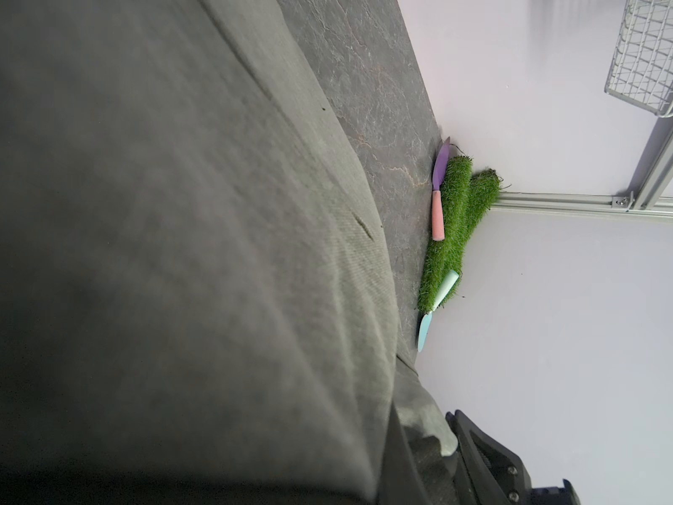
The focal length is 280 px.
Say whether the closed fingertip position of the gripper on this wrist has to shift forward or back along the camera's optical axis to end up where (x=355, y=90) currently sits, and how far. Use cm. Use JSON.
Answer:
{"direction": "forward", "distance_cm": 25.9}

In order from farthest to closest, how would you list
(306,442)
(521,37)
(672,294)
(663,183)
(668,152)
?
(672,294) > (663,183) > (668,152) > (521,37) > (306,442)

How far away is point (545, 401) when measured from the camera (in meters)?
0.59

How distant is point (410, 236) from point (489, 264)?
325mm

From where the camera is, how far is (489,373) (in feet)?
2.17

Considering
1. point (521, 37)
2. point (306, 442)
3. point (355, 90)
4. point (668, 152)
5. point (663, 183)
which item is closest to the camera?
point (306, 442)

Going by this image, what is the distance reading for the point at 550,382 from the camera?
1.952ft

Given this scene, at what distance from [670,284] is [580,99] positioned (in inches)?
16.51

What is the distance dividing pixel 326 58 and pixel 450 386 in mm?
713

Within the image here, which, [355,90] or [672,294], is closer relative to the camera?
[355,90]

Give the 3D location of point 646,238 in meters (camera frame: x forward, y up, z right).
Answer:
(0.578, 0.028, 0.684)

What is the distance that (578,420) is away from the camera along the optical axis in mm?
553

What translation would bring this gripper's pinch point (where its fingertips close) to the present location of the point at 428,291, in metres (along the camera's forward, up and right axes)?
(0.532, -0.033, 0.203)

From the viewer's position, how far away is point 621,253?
23.42 inches

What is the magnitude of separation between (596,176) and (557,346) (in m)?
0.36

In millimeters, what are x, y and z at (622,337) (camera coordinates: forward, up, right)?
(554, -167, 597)

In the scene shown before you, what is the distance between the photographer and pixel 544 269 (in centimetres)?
66.5

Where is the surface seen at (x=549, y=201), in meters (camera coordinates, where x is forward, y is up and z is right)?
(0.682, 0.120, 0.541)

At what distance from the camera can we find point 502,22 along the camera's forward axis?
0.39 m

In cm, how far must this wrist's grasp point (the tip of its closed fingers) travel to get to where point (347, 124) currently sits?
32.3

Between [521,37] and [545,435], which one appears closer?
[521,37]

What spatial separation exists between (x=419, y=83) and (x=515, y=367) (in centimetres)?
61.5

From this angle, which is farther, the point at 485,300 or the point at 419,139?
the point at 485,300

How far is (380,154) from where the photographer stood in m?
0.42

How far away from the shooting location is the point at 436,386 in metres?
0.72

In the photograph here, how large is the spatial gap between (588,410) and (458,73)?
26.55 inches

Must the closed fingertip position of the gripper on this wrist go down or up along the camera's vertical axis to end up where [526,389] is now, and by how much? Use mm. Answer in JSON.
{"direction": "down", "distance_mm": 240}
